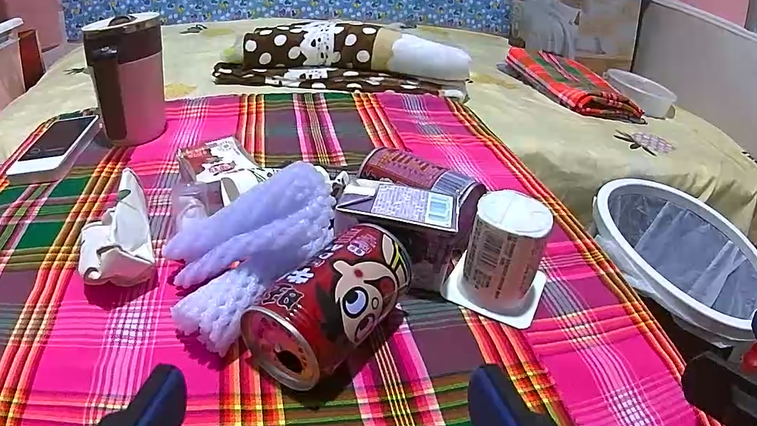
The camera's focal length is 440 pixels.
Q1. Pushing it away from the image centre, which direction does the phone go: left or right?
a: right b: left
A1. b: left

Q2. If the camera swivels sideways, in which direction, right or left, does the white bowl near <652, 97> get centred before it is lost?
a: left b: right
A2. b: right

